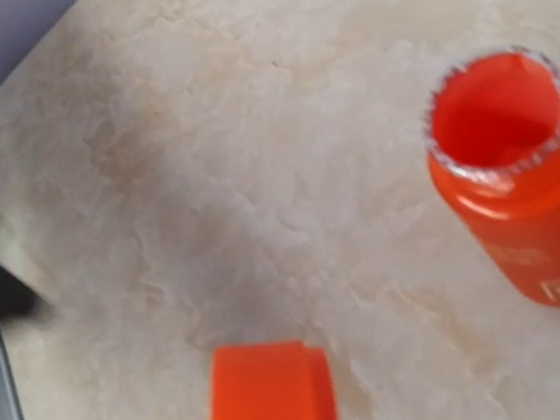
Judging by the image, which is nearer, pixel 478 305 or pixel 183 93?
pixel 478 305

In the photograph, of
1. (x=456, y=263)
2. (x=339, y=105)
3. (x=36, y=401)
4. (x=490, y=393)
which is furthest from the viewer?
(x=36, y=401)

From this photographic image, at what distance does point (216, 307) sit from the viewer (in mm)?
329

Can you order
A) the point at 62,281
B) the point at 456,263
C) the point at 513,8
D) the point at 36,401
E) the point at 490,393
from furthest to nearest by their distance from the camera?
the point at 62,281
the point at 36,401
the point at 513,8
the point at 456,263
the point at 490,393

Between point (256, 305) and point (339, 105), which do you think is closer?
point (256, 305)

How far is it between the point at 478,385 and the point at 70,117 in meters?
0.362

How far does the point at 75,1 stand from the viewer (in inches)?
23.10

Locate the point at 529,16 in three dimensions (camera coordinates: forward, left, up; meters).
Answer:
(0.300, -0.121, 0.094)

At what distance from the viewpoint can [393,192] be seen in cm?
30.1

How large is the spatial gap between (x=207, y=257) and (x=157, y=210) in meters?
0.056

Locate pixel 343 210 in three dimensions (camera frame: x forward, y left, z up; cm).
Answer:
(31.3, -3.0, 0.0)

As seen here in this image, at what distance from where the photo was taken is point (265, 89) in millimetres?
376

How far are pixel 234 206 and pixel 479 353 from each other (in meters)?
0.157

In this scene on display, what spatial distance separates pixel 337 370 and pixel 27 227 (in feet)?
0.902

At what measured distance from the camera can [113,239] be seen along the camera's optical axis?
394mm

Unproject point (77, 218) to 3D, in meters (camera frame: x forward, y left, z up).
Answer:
(0.422, 0.134, -0.006)

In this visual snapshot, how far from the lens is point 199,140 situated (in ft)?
1.274

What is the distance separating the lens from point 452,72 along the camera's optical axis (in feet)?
0.597

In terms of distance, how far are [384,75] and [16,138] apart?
325 millimetres

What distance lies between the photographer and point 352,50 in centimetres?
35.2

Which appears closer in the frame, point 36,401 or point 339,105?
point 339,105

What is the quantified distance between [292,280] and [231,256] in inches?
1.64

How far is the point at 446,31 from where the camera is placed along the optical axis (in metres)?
0.323
